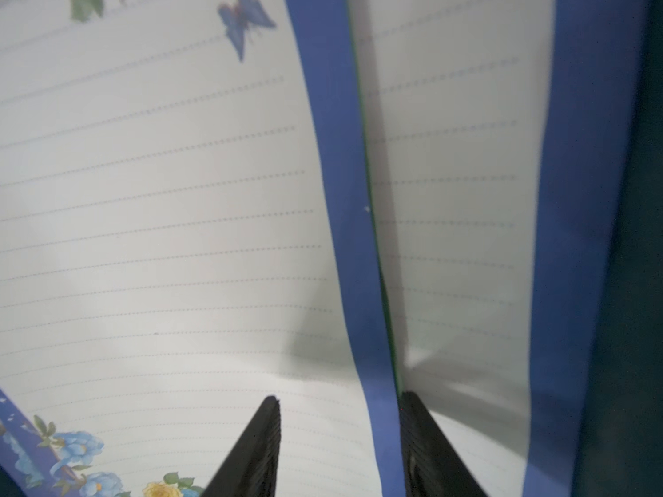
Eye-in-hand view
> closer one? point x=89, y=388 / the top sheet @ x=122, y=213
The top sheet @ x=122, y=213
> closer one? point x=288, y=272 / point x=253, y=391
Point x=288, y=272
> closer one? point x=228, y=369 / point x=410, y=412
Point x=410, y=412
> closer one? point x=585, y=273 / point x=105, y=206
Point x=585, y=273
